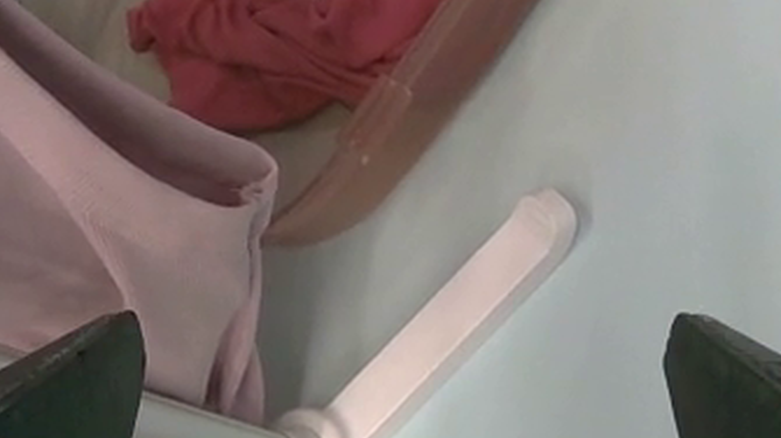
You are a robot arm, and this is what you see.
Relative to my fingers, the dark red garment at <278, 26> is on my left.
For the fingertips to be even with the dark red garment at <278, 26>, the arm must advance 361 millimeters.
